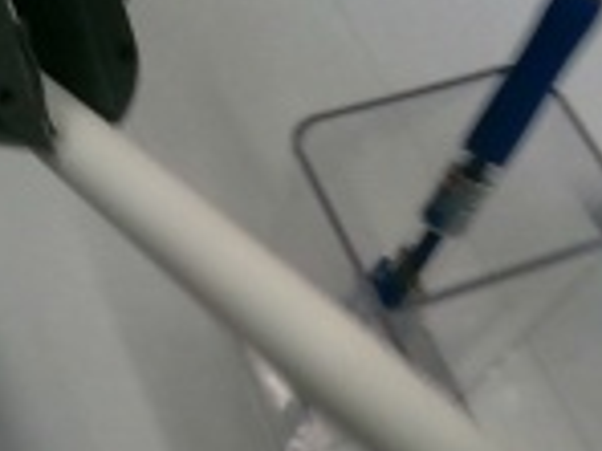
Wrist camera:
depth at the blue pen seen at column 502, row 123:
7.8 in
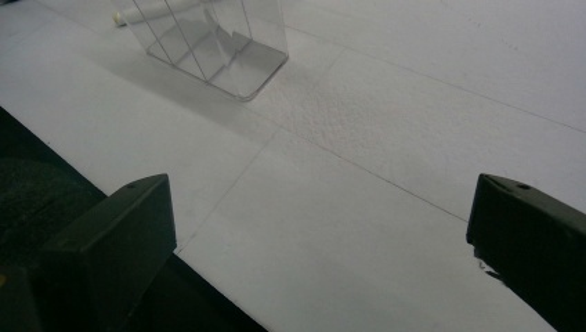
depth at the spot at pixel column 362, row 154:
7.7 in
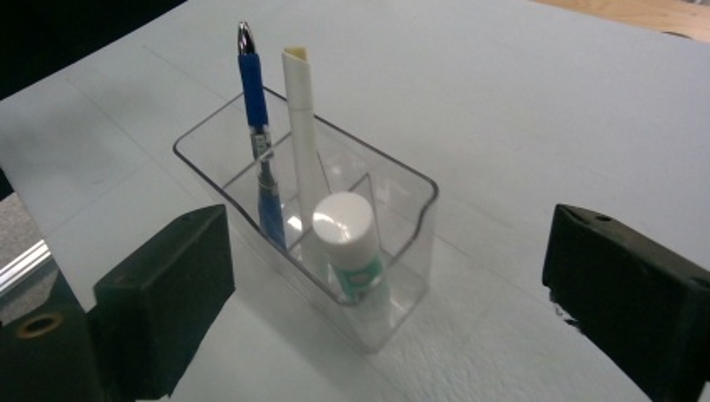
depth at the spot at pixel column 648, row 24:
14.4 in
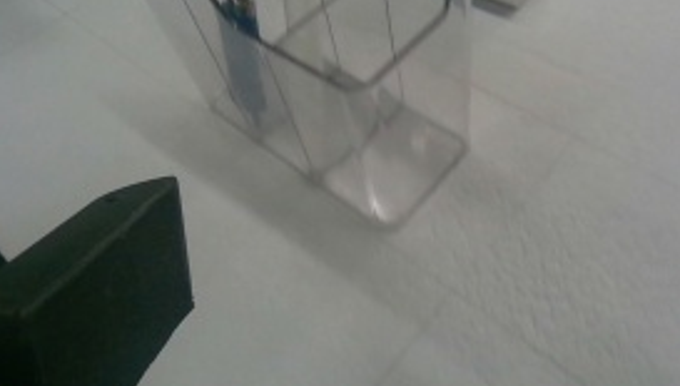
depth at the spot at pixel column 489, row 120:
9.6 in
